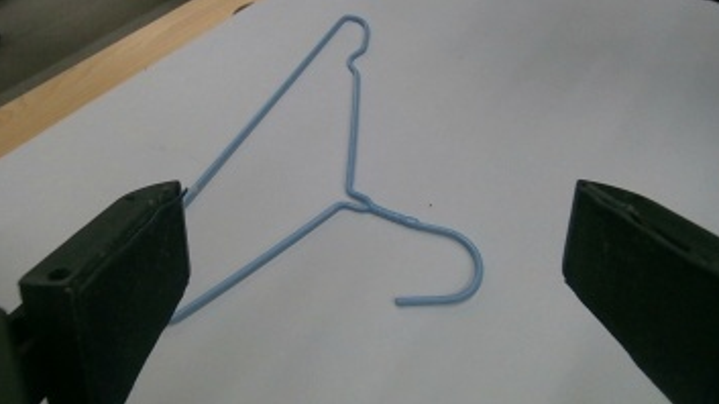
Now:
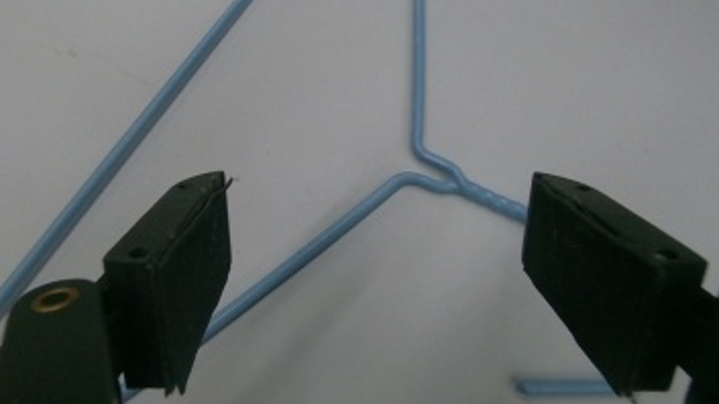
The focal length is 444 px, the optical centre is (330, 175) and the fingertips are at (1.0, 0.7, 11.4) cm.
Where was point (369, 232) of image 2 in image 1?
[319, 233]
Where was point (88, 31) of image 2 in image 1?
[171, 136]
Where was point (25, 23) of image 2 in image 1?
[135, 133]
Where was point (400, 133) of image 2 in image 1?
[340, 181]
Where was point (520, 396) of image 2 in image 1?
[396, 306]
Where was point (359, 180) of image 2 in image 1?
[315, 207]
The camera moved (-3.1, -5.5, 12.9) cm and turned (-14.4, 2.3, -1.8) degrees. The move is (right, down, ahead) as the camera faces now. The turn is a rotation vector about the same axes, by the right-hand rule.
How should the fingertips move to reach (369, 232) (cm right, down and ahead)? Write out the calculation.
Same point in image 1: (319, 233)
Lens distortion: small
With the camera's turn undone = (319, 233) rotated by (14.4, -2.3, 1.8) degrees = (301, 120)
Parallax in y = 120 - 232 = -112 px
Pixels from centre = 120 - 175 = -55 px
Depth = (focal length * move down - pixels from centre * move ahead) / parallax = (444 * (-5.5) - (-55) * 12.9) / (-112) = (-2442 - (-709.5)) / (-112) = -1732.5 / (-112) = 15.5 cm
Right of the camera = (x - centre x) * depth / focal length = (369 - 330) * 15.5 / 444 = 1.4 cm
Down from the camera = (y - centre y) * depth / focal length = (232 - 175) * 15.5 / 444 = 2.0 cm
From the fingertips = (right, down, depth) - fingertips = (1.4, 2.0, 15.5) - (1.0, 0.7, 11.4) = (0.4, 1.3, 4.1) cm
Between the fingers? no
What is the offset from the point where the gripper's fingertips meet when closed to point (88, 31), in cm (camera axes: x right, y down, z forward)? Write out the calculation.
Same point in image 1: (171, 136)
Lens distortion: small
With the camera's turn undone = (171, 136) rotated by (14.4, -2.3, 1.8) degrees = (144, 11)
Parallax in x = 144 - 88 = 56 px
Pixels from centre = 144 - 330 = -186 px
Depth = (focal length * move right - pixels from centre * move ahead) / parallax = (444 * (-3.1) - (-186) * 12.9) / 56 = (-1376.4 - (-2399.4)) / 56 = 1023 / 56 = 18.3 cm
Right of the camera = (x - centre x) * depth / focal length = (88 - 330) * 18.3 / 444 = -10.0 cm
Down from the camera = (y - centre y) * depth / focal length = (31 - 175) * 18.3 / 444 = -5.9 cm
From the fingertips = (right, down, depth) - fingertips = (-10.0, -5.9, 18.3) - (1.0, 0.7, 11.4) = (-11.0, -6.6, 6.9) cm
Between the fingers? no
